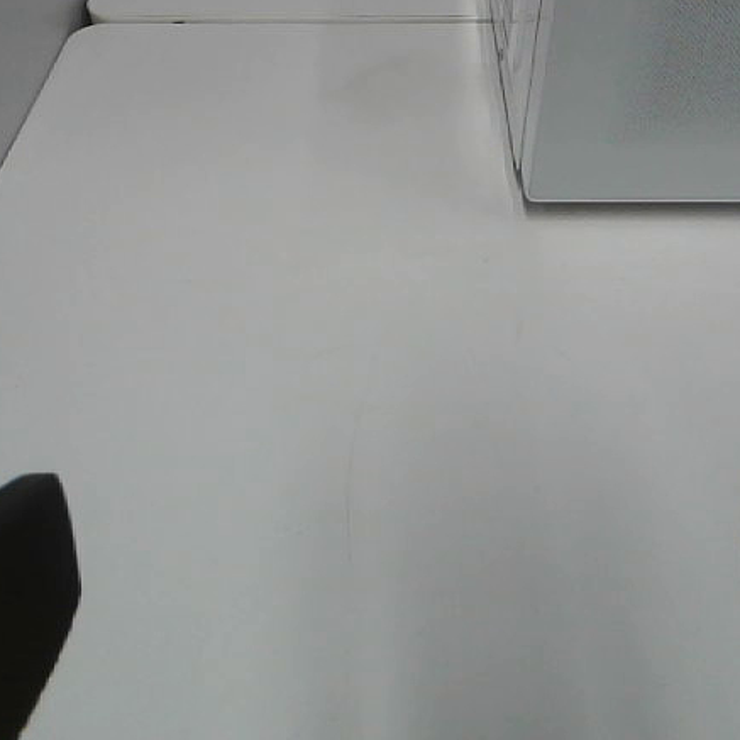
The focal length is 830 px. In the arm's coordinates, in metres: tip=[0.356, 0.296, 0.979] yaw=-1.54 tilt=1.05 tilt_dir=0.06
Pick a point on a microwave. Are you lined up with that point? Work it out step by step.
Microwave: at (684, 63)
Where the gripper would land, going straight down: below the image
Error right in the image ≈ 0.148 m
Error up in the image ≈ 0.338 m
Image right, in the arm's axes = (cos(yaw), sin(yaw)) = (cos(-1.54), sin(-1.54)) = (0.031, -1.000)
Image up, in the arm's axes = (-sin(yaw), cos(yaw)) = (1.000, 0.031)
Move = error right · image right + error up · image up = 0.148 · (0.031, -1.000) + 0.338 · (1.000, 0.031) = (0.343, -0.138) m
Target = tip + move = (0.356, 0.296) + (0.343, -0.138) = (0.699, 0.158) m
Distance to move = √(0.343² + (-0.138)²) = 0.370 m
Lined up (within 0.02 m)? 0.370 ≥ 0.02, so no
